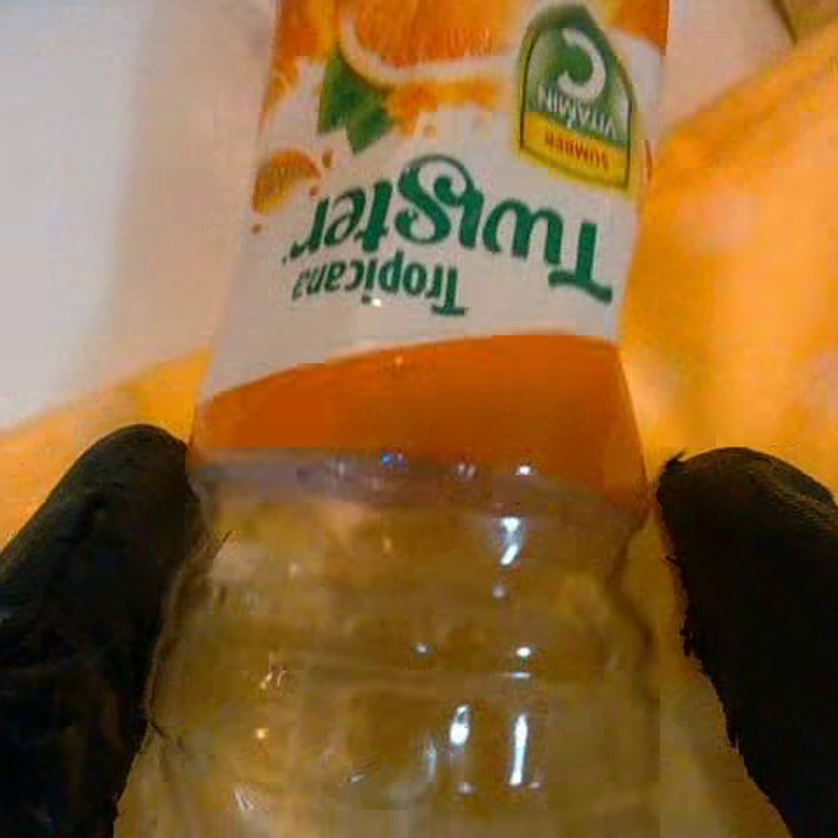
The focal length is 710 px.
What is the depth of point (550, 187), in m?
0.076
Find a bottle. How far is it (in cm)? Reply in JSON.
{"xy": [405, 653], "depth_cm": 7.1}
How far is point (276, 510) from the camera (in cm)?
7.7
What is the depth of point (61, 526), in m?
0.070
